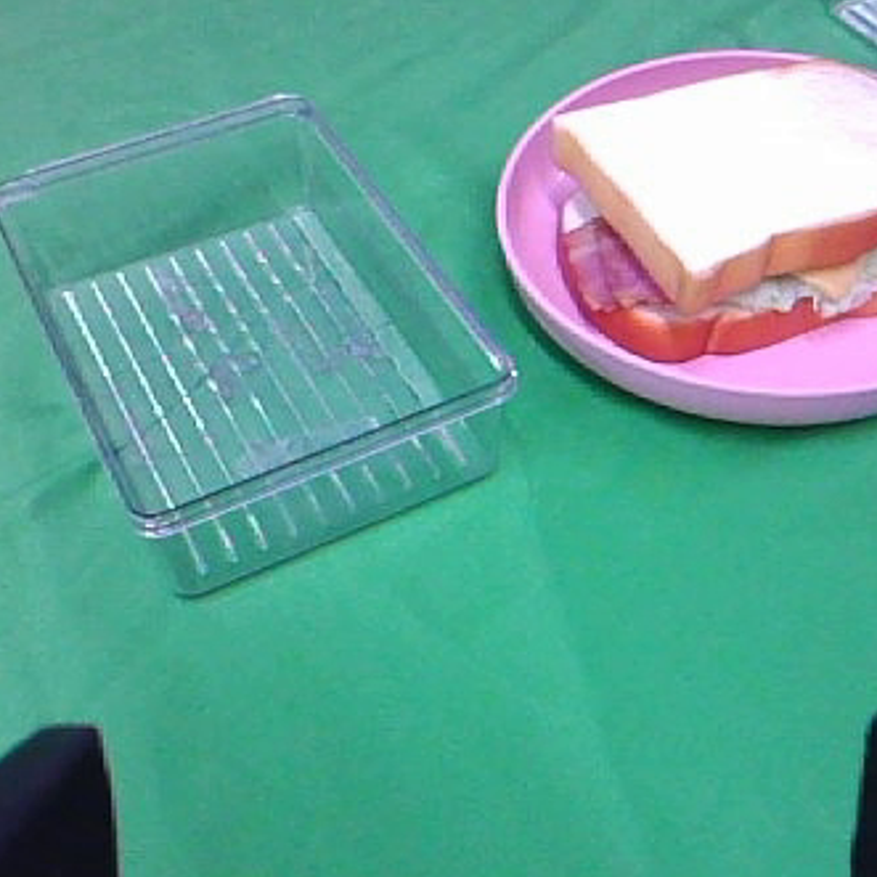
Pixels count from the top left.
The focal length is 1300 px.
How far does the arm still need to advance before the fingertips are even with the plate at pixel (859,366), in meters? About 0.371 meters along the axis.
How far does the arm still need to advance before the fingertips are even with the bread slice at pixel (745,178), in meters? About 0.392 meters along the axis.
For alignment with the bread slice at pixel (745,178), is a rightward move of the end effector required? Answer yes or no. Yes.
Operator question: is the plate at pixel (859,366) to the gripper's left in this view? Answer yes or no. No.
